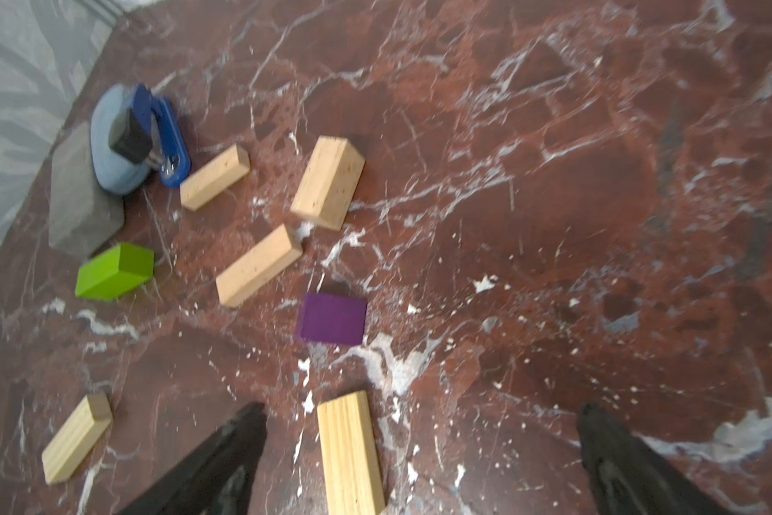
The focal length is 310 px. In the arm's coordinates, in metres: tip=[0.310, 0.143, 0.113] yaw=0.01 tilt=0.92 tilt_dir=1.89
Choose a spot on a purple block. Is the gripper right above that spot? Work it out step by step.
Purple block: at (332, 316)
Where the gripper would land: (479, 397)
Error right in the picture ≈ -0.093 m
Error up in the picture ≈ 0.046 m
Picture right, in the arm's axes = (cos(yaw), sin(yaw)) = (cos(0.01), sin(0.01)) = (1.000, 0.010)
Picture up, in the arm's axes = (-sin(yaw), cos(yaw)) = (-0.010, 1.000)
Move = error right * picture right + error up * picture up = -0.093 * (1.000, 0.010) + 0.046 * (-0.010, 1.000) = (-0.093, 0.045) m
Target = tip + move = (0.310, 0.143) + (-0.093, 0.045) = (0.217, 0.188) m
Distance to move = sqrt((-0.093)^2 + 0.045^2) = 0.103 m
Lined up (within 0.02 m)? 0.103 >= 0.02, so no
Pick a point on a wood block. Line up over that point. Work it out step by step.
Wood block: at (353, 486)
Where the gripper would land: (479, 397)
Error right in the picture ≈ -0.072 m
Error up in the picture ≈ -0.044 m
Picture right, in the arm's axes = (cos(yaw), sin(yaw)) = (cos(0.01), sin(0.01)) = (1.000, 0.010)
Picture up, in the arm's axes = (-sin(yaw), cos(yaw)) = (-0.010, 1.000)
Move = error right * picture right + error up * picture up = -0.072 * (1.000, 0.010) + (-0.044) * (-0.010, 1.000) = (-0.072, -0.045) m
Target = tip + move = (0.310, 0.143) + (-0.072, -0.045) = (0.238, 0.098) m
Distance to move = sqrt((-0.072)^2 + (-0.045)^2) = 0.085 m
Lined up before the move (within 0.02 m)? 0.085 >= 0.02, so no
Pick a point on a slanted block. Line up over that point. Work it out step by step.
Slanted block: at (87, 423)
Where the gripper would land: (479, 397)
Error right in the picture ≈ -0.333 m
Error up in the picture ≈ -0.024 m
Picture right, in the arm's axes = (cos(yaw), sin(yaw)) = (cos(0.01), sin(0.01)) = (1.000, 0.010)
Picture up, in the arm's axes = (-sin(yaw), cos(yaw)) = (-0.010, 1.000)
Move = error right * picture right + error up * picture up = -0.333 * (1.000, 0.010) + (-0.024) * (-0.010, 1.000) = (-0.333, -0.027) m
Target = tip + move = (0.310, 0.143) + (-0.333, -0.027) = (-0.023, 0.116) m
Distance to move = sqrt((-0.333)^2 + (-0.027)^2) = 0.334 m
Lined up before the move (within 0.02 m)? 0.334 >= 0.02, so no
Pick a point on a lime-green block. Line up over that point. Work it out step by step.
Lime-green block: at (121, 269)
Where the gripper would land: (479, 397)
Error right in the picture ≈ -0.323 m
Error up in the picture ≈ 0.098 m
Picture right, in the arm's axes = (cos(yaw), sin(yaw)) = (cos(0.01), sin(0.01)) = (1.000, 0.010)
Picture up, in the arm's axes = (-sin(yaw), cos(yaw)) = (-0.010, 1.000)
Move = error right * picture right + error up * picture up = -0.323 * (1.000, 0.010) + 0.098 * (-0.010, 1.000) = (-0.324, 0.095) m
Target = tip + move = (0.310, 0.143) + (-0.324, 0.095) = (-0.014, 0.238) m
Distance to move = sqrt((-0.324)^2 + 0.095^2) = 0.338 m
Lined up before the move (within 0.02 m)? 0.338 >= 0.02, so no
